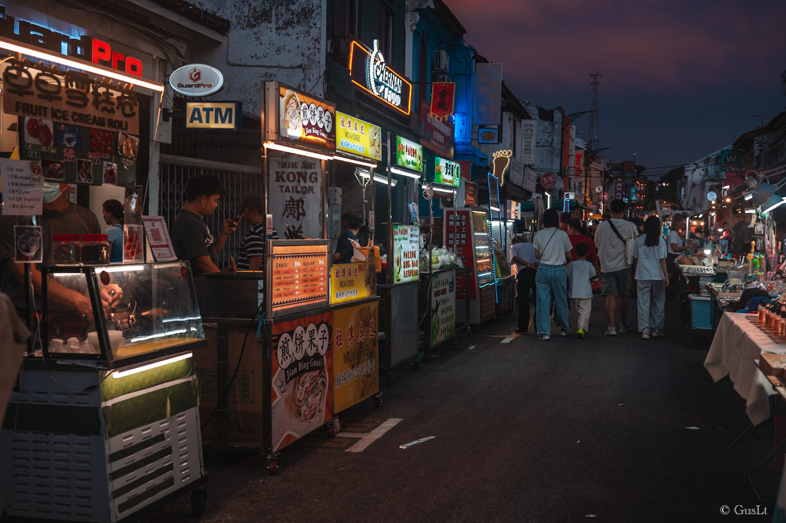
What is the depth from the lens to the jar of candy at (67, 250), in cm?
371.1
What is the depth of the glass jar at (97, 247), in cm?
380.5
